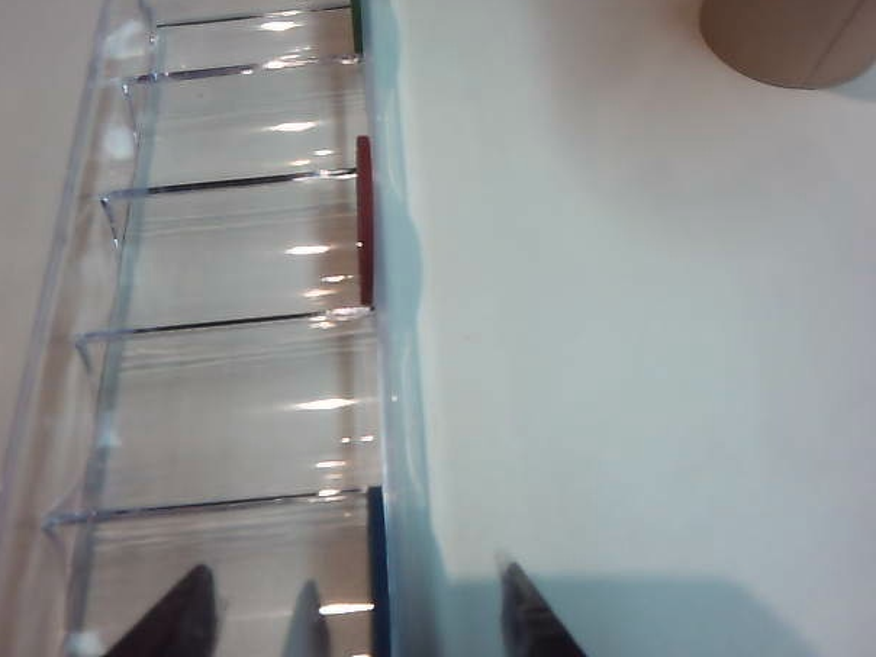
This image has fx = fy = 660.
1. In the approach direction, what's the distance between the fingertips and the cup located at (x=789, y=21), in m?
0.133
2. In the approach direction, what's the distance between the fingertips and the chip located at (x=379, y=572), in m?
0.027
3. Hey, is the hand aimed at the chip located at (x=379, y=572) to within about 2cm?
No.
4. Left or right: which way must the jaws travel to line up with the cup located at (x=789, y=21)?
right
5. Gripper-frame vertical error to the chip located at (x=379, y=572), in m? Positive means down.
0.038
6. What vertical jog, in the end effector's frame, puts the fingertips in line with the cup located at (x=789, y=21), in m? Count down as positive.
-0.054
